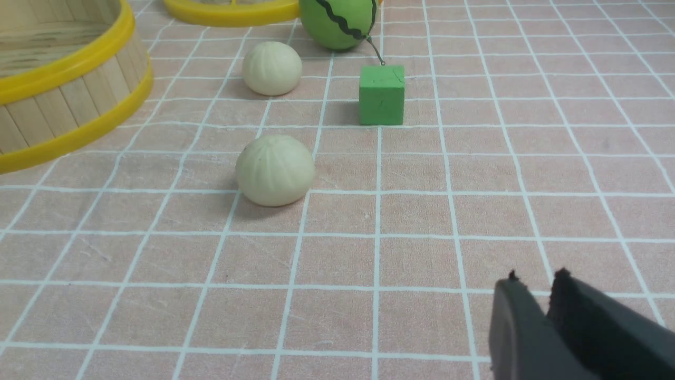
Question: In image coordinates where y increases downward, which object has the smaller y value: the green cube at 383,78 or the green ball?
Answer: The green ball.

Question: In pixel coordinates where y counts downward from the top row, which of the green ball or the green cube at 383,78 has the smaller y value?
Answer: The green ball.

